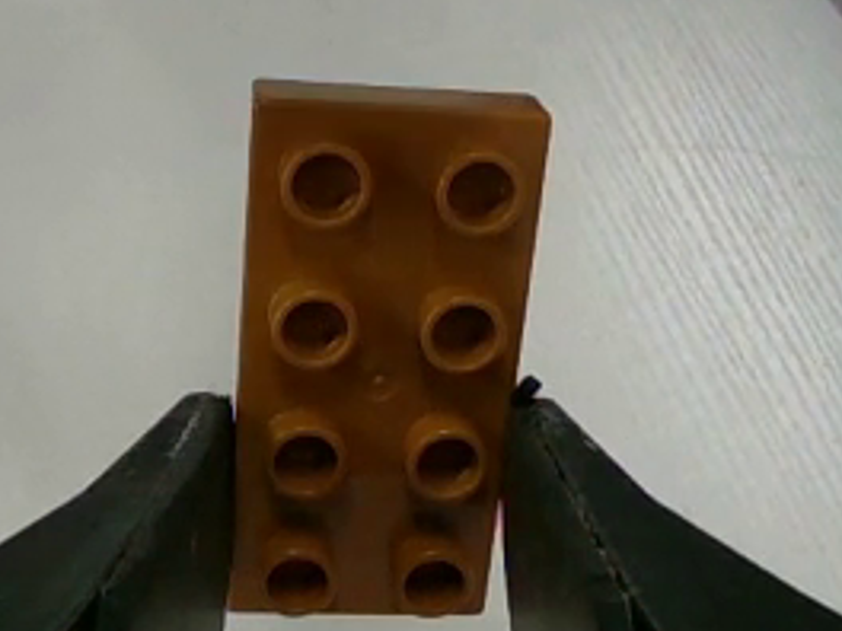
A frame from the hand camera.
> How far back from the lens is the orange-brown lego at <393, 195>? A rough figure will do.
Estimated at 13 cm.
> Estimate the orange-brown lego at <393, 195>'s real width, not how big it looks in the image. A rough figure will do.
3 cm or so.
